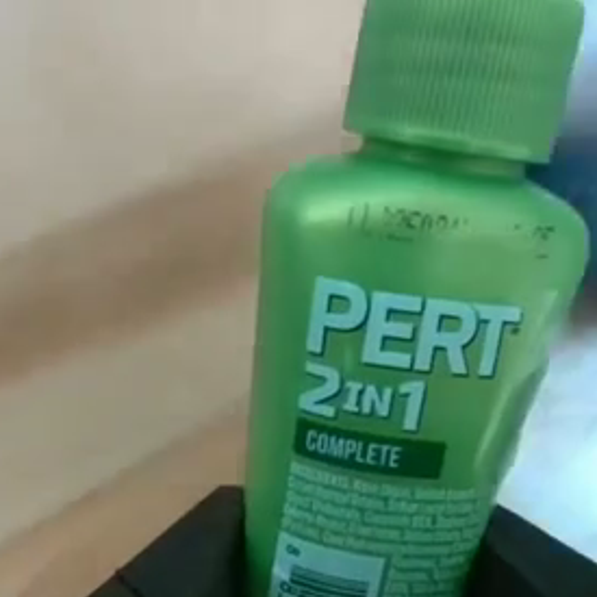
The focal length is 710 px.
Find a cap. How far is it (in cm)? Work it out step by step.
Pixel: (467, 66)
Edges: (357, 53), (568, 83)
Size in the image = √((568 − 357)² + (83 − 53)²) = 213 px
Physical size ≈ 2.2 cm
Distance = focal length × physical size ÷ size in the image = 710 × 2.2 ÷ 213 = 7.3 cm
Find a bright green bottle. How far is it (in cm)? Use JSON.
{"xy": [413, 365], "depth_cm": 7.2}
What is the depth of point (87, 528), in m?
0.139
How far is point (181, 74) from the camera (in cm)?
13.1
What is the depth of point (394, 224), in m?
0.069
